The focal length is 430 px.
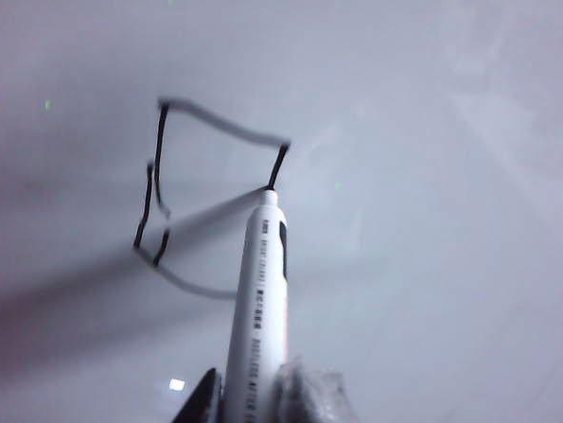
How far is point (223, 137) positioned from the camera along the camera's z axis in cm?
17.7

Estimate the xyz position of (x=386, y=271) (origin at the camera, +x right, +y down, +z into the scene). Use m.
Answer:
(0.049, 0.028, 0.199)

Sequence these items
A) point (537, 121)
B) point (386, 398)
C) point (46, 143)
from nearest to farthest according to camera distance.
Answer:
point (537, 121)
point (46, 143)
point (386, 398)

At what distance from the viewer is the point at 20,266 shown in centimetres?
23.4

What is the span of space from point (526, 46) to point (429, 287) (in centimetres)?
10.8

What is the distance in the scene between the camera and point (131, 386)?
27.4 centimetres

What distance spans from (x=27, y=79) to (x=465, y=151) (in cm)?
17.7

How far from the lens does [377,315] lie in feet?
0.702

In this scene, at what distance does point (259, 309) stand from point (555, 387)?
0.633 ft

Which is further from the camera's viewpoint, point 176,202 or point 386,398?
point 386,398

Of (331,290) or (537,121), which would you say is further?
(331,290)

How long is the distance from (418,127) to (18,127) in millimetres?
168

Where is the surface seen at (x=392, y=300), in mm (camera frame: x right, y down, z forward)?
(54, 43, 207)

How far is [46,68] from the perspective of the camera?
0.569ft

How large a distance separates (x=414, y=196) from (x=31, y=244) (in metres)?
0.190

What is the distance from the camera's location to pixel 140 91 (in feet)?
0.566

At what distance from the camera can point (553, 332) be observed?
204 millimetres

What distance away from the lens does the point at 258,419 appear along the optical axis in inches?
3.65

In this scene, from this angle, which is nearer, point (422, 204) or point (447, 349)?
point (422, 204)

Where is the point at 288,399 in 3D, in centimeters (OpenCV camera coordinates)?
(0.1, 3.9, 9.0)

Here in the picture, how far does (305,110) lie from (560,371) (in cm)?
18.6

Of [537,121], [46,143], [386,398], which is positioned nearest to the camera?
[537,121]

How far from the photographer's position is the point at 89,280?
231 millimetres
